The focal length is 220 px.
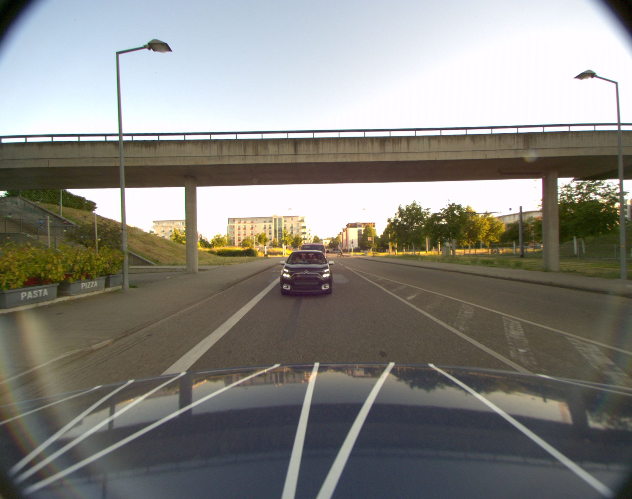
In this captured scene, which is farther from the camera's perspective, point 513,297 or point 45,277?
point 513,297

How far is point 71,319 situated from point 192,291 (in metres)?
3.35

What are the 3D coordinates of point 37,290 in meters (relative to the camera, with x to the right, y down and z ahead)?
(-7.30, 0.99, 5.78)

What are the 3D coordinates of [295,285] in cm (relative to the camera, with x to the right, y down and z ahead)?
(-64, 101, 661)

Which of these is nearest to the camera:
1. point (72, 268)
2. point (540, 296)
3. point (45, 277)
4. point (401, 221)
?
point (45, 277)

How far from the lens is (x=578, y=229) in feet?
73.9

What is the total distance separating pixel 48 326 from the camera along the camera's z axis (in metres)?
4.68

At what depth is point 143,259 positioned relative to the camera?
57.8 feet

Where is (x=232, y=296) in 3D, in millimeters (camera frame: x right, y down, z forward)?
(-2961, 1550, 7743)

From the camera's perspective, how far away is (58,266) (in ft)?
19.2

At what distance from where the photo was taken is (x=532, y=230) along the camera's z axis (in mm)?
30731

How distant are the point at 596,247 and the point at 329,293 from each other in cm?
4081

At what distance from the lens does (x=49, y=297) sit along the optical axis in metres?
5.75

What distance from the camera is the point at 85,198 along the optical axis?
22.5 metres

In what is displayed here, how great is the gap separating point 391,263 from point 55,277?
22.8 meters

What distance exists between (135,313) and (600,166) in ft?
73.0

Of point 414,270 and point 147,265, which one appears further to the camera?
point 147,265

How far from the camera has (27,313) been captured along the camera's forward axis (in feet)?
17.6

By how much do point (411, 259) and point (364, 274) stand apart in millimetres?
15132

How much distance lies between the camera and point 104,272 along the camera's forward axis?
7.07 metres

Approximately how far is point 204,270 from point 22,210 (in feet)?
54.0

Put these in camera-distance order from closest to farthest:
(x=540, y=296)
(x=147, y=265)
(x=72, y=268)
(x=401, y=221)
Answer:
(x=72, y=268)
(x=540, y=296)
(x=147, y=265)
(x=401, y=221)

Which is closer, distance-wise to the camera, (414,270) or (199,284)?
(199,284)
